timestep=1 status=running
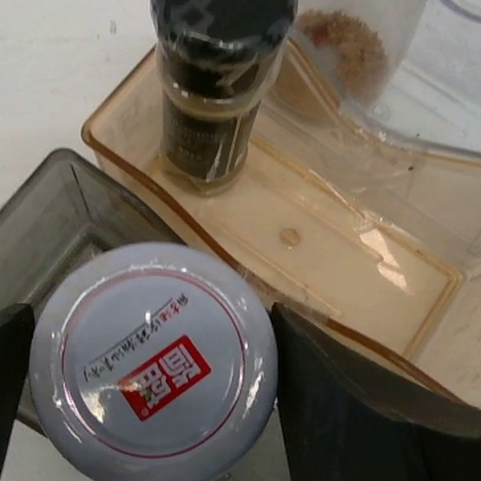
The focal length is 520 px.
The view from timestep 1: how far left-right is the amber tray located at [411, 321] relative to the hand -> right by 11.2 cm
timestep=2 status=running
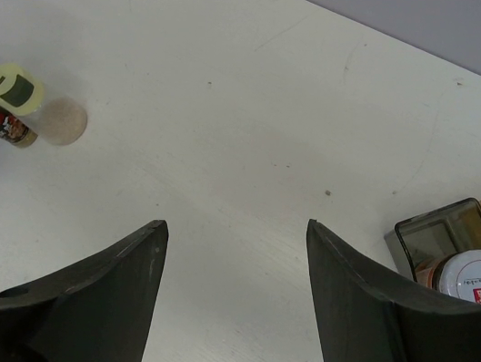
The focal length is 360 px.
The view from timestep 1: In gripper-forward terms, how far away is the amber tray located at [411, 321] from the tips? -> 4.3 cm
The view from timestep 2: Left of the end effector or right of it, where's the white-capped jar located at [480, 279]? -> right
